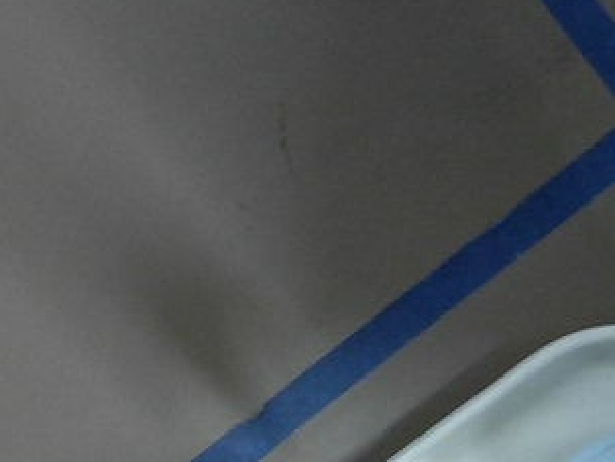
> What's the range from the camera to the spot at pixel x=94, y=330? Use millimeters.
227 millimeters
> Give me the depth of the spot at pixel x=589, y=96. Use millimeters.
211 millimeters
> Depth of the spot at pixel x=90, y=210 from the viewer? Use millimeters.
224 millimeters
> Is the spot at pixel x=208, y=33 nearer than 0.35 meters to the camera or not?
yes
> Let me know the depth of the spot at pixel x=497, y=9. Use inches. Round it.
8 inches
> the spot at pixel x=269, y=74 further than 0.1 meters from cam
yes
